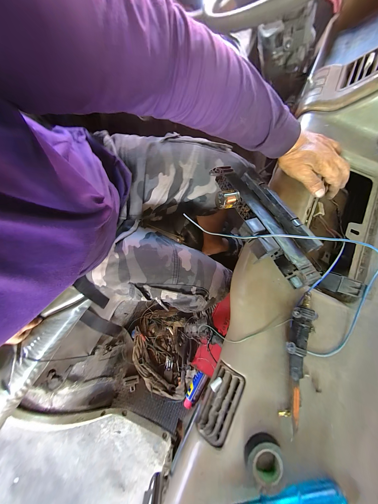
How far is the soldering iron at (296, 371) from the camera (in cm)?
25.3
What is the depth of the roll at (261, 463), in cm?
22.9
